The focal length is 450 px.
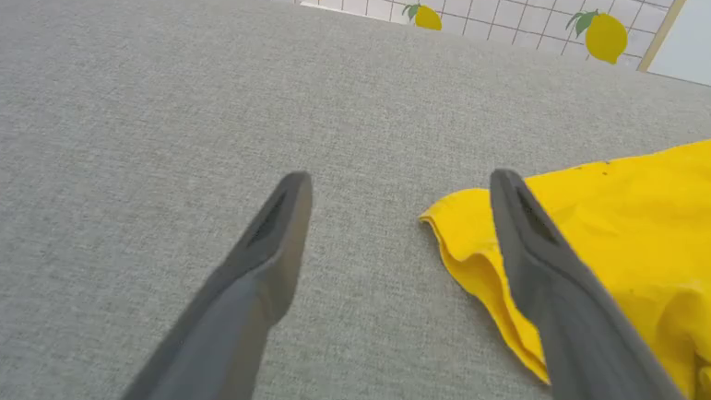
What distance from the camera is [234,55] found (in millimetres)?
281

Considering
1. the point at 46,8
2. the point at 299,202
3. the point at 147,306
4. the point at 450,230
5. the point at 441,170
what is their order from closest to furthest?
the point at 299,202
the point at 147,306
the point at 450,230
the point at 441,170
the point at 46,8

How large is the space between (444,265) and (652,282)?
0.081 meters

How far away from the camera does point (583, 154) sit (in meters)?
0.243

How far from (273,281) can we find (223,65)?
0.723 feet

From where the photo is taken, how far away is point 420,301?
172 mm

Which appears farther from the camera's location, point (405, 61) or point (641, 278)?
point (405, 61)

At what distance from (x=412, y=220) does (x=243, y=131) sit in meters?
0.097

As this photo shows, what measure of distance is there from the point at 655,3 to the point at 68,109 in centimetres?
88.2

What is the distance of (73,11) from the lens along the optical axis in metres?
0.310

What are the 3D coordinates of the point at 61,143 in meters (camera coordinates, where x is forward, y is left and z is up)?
(0.212, 0.136, 0.027)

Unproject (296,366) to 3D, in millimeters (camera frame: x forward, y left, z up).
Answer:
(154, 19, -54)

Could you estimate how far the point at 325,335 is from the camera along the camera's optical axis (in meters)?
0.162

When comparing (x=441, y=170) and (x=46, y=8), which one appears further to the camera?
(x=46, y=8)

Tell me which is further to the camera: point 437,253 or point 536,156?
point 536,156

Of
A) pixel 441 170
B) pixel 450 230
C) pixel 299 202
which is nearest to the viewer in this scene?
pixel 299 202

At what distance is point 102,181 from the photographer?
19.8cm

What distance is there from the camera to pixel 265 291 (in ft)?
0.268

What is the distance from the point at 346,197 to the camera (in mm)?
204

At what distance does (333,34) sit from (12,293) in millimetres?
247

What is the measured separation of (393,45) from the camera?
32.2 cm

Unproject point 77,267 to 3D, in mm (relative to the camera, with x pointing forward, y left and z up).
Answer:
(171, 101, -24)

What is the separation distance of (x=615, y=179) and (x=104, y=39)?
31.1 cm
